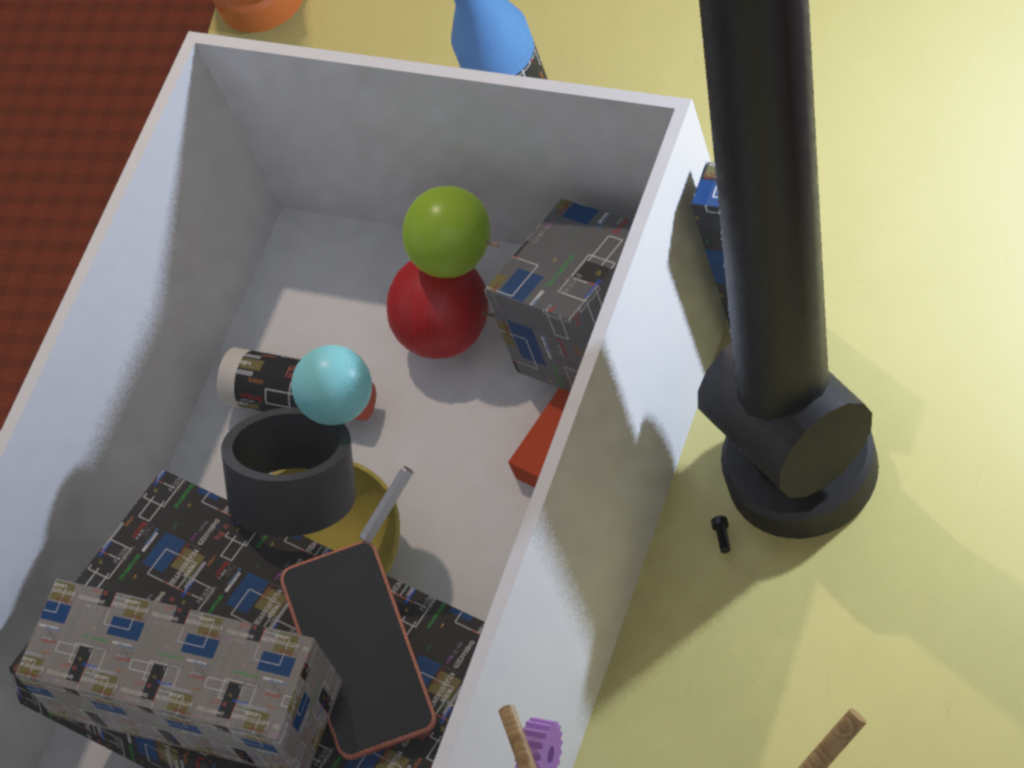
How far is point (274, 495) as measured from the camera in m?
1.952

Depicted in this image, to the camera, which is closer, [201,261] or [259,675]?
[259,675]

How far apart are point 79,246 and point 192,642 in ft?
5.150

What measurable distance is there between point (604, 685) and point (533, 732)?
44.3 cm

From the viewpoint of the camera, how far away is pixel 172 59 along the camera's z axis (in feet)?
11.383

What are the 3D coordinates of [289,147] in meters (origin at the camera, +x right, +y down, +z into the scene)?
(-0.173, -0.184, 2.188)

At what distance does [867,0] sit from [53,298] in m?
1.365

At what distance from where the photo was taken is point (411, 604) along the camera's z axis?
6.417 ft

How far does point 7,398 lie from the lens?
10.685 feet

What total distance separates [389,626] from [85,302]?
0.331 meters

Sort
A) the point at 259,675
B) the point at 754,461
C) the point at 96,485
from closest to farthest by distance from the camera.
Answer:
the point at 259,675 → the point at 754,461 → the point at 96,485

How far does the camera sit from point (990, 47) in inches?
86.52

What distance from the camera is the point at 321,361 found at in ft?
6.462

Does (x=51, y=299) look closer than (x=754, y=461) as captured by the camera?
No

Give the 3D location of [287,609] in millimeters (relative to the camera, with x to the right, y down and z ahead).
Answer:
(-156, 157, 1955)

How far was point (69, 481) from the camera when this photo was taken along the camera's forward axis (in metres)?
2.033

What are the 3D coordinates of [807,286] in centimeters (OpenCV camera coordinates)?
(19.1, -6.3, 181.5)

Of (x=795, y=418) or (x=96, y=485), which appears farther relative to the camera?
(x=96, y=485)

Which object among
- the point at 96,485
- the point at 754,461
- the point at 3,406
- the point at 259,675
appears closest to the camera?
the point at 259,675

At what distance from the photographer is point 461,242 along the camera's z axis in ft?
6.753

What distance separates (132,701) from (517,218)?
1.753 ft

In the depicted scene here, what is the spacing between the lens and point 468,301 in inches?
83.05

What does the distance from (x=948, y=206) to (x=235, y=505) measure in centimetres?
58.9
